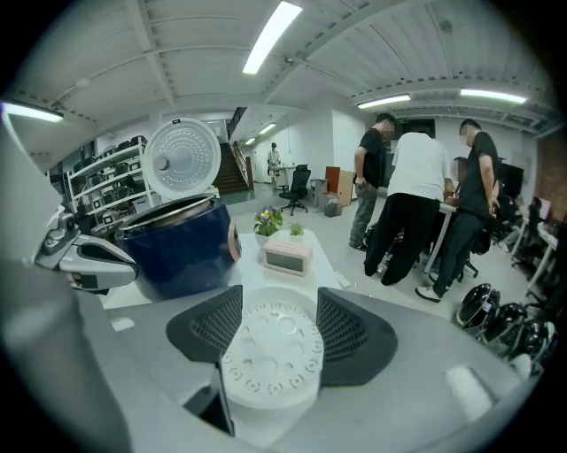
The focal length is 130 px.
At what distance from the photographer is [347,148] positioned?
2.905 m

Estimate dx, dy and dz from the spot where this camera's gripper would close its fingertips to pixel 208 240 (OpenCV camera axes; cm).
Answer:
(-12.9, -2.0, 12.6)

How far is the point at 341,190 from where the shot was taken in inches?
119.12

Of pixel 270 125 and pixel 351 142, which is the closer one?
pixel 351 142

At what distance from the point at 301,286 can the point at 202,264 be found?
232 mm

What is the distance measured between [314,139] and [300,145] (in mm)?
559

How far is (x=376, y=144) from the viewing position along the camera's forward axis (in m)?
0.971

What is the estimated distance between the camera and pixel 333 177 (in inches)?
116.52

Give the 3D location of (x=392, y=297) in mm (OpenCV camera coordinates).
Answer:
(973, 657, 872)

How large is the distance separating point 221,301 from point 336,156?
3515 millimetres

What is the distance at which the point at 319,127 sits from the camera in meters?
2.892

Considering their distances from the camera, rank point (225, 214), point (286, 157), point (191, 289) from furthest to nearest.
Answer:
point (286, 157) → point (225, 214) → point (191, 289)

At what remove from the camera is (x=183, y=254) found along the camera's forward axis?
0.200 metres

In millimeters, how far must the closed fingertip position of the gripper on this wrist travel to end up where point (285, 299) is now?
194

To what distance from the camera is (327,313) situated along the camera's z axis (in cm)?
8.9

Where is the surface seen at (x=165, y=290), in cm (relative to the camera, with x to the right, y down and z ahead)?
(-22.2, 13.1, 19.3)

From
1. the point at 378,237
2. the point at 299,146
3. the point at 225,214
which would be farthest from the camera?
the point at 299,146

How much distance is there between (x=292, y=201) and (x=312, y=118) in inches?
91.09

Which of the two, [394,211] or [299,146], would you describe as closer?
[394,211]

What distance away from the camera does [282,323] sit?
0.734 ft

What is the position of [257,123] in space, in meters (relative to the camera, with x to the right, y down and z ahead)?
(-0.852, -3.572, 4.144)

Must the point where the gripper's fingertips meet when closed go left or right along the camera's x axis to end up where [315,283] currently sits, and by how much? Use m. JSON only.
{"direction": "right", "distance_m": 0.095}

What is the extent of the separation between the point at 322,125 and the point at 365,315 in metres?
3.807

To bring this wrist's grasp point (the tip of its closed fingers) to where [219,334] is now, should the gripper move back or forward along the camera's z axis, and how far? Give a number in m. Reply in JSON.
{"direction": "back", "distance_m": 0.038}

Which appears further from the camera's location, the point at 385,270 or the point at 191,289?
the point at 385,270

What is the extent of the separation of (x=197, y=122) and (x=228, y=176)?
5037 mm

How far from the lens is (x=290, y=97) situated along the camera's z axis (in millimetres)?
2569
